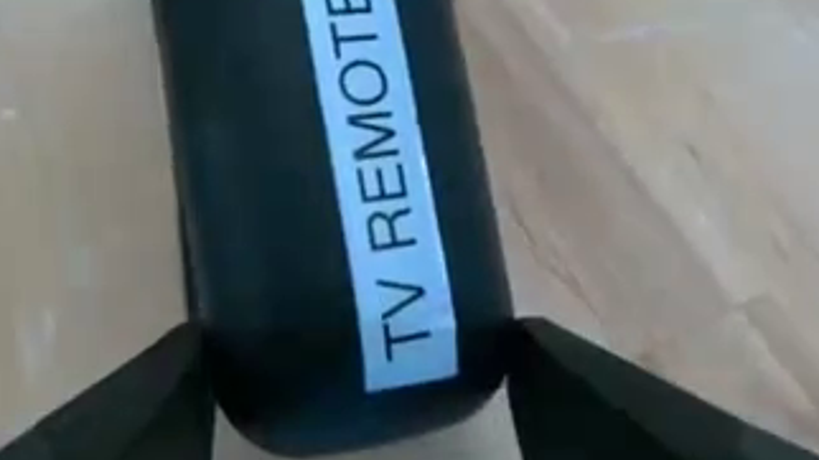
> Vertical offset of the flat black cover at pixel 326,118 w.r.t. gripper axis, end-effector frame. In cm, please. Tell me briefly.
3.2 cm up relative to the gripper axis.
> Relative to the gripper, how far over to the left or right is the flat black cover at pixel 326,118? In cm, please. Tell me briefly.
It comes to 0.6 cm left.
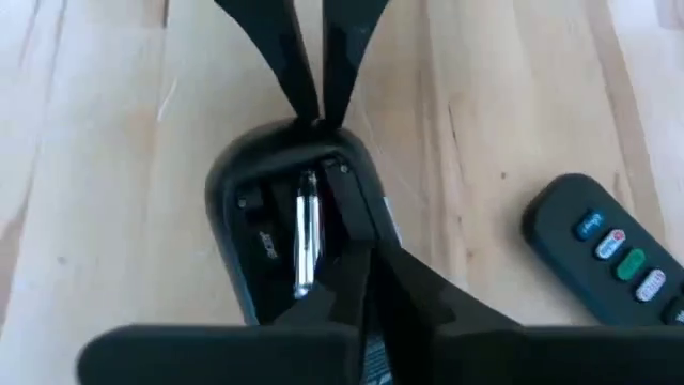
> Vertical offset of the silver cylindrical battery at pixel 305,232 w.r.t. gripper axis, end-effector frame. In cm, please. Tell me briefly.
0.3 cm up relative to the gripper axis.
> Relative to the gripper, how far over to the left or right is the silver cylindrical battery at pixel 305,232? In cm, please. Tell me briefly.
It comes to 2.2 cm left.
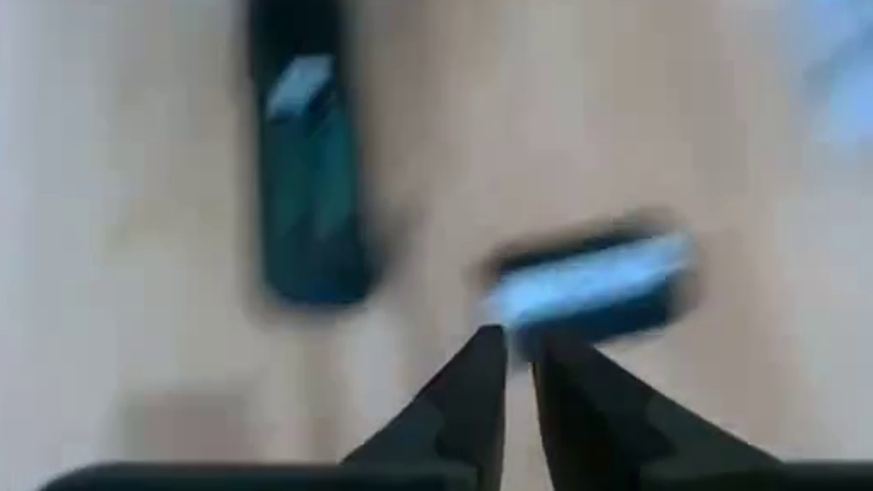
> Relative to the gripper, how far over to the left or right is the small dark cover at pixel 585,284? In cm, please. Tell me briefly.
It comes to 2.9 cm right.
